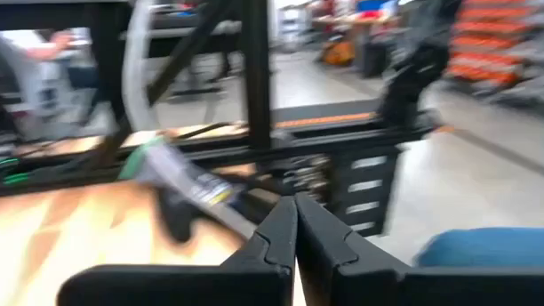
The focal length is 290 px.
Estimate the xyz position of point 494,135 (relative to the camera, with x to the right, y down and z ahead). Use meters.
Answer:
(1.772, -0.138, 2.269)

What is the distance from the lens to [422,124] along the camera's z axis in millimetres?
470

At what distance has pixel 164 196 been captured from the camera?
33.1 centimetres

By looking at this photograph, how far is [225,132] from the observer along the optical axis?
50.8cm

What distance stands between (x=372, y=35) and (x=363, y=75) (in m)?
0.510

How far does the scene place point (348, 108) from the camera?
2792mm

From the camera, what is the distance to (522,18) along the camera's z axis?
104.77 inches

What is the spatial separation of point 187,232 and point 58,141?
36.6 centimetres

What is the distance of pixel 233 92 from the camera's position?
11.333 ft

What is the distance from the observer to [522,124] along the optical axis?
2473 mm

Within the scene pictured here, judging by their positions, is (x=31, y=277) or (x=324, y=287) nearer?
(x=324, y=287)

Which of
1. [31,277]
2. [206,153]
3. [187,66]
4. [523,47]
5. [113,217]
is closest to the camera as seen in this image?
[31,277]

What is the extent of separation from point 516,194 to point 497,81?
195.0 cm

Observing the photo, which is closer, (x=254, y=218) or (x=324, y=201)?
(x=254, y=218)

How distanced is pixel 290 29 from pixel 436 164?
3.796 meters

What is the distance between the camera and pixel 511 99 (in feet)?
9.317

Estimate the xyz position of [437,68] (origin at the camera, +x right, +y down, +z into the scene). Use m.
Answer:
(0.240, -0.122, 0.415)

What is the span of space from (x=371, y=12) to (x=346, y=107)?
168.7 cm

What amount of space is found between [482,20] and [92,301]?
3.892 meters

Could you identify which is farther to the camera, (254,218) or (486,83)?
(486,83)

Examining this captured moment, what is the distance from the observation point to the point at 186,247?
0.273 metres

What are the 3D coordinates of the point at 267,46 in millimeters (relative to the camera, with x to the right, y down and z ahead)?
(-6, -129, 351)

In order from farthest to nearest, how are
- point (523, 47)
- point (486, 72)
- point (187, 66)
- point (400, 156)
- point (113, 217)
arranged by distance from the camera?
point (486, 72) → point (523, 47) → point (400, 156) → point (187, 66) → point (113, 217)
